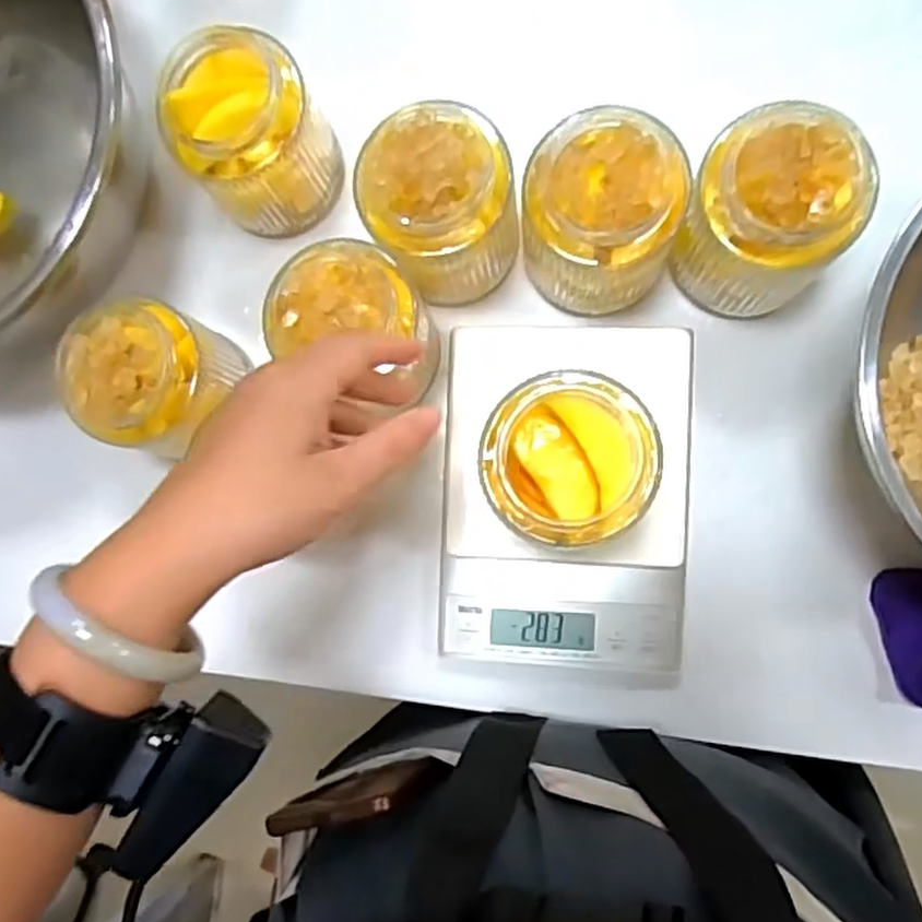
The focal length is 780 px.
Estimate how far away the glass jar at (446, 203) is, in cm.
44.6
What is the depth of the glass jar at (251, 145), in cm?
46.6
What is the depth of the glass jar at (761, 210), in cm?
42.9
